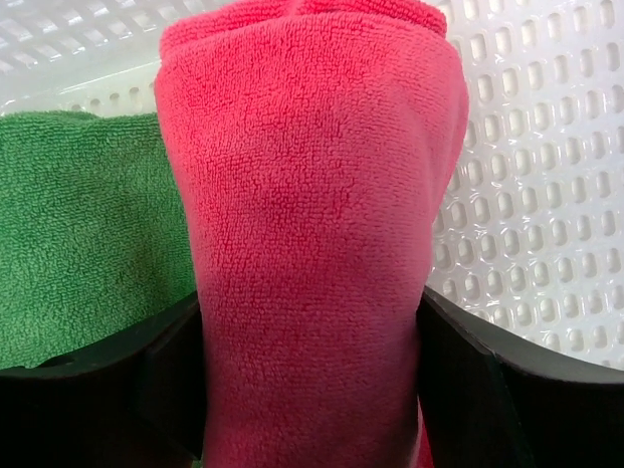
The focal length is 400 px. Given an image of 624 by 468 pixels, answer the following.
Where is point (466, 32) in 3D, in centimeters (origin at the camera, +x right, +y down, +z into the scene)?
(6.1, -8.0, 15.5)

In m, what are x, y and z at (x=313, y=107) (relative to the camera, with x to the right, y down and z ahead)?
(0.000, -0.029, 0.091)

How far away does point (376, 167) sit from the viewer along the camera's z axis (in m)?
0.09

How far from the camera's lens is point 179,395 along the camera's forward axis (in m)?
0.10

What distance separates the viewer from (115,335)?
9.1 cm

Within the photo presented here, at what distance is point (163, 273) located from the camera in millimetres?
144

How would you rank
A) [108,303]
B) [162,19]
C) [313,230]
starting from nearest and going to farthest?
[313,230] < [108,303] < [162,19]

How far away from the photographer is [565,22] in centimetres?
15.1

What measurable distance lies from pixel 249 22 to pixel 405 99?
0.04 metres

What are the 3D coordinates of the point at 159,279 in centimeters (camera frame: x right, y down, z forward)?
(-5.5, 1.6, 14.2)

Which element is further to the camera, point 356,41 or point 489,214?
point 489,214

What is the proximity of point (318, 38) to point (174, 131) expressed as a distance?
0.04 meters

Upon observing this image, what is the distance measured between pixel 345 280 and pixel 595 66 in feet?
0.46

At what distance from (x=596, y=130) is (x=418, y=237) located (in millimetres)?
108

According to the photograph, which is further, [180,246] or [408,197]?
[180,246]

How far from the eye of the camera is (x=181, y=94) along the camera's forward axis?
0.322ft

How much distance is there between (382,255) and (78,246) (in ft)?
0.31

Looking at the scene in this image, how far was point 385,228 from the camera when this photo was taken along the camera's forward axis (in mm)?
96

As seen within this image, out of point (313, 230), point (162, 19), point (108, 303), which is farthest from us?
point (162, 19)

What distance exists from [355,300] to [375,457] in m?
0.04

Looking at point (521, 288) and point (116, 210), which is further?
point (521, 288)

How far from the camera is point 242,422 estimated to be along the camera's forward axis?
0.318 ft

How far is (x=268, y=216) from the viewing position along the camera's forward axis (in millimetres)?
93
